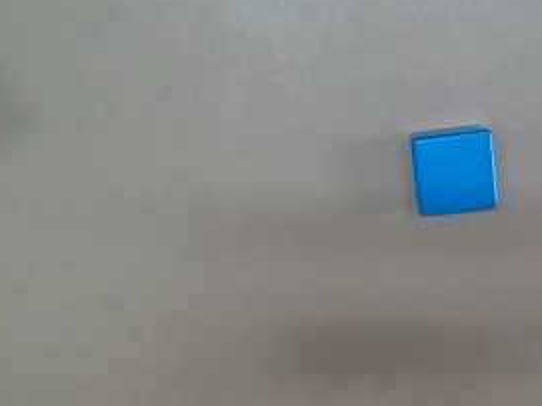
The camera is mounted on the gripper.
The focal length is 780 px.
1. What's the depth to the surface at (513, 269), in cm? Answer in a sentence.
The camera is 52.2 cm from the surface at (513, 269).
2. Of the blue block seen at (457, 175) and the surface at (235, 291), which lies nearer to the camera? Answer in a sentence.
The blue block seen at (457, 175) sits closer.
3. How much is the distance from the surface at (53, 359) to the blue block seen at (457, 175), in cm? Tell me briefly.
Looks like 32.0 cm.
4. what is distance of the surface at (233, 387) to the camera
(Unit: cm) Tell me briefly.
56.7 cm from the camera.
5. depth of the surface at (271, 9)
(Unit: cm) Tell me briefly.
About 51.7 cm.
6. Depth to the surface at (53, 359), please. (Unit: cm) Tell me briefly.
About 58.2 cm from the camera.
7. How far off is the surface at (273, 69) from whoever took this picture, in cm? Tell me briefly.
52.3 cm, roughly.
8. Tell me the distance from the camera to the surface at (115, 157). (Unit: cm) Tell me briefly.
Maybe 54.9 cm.
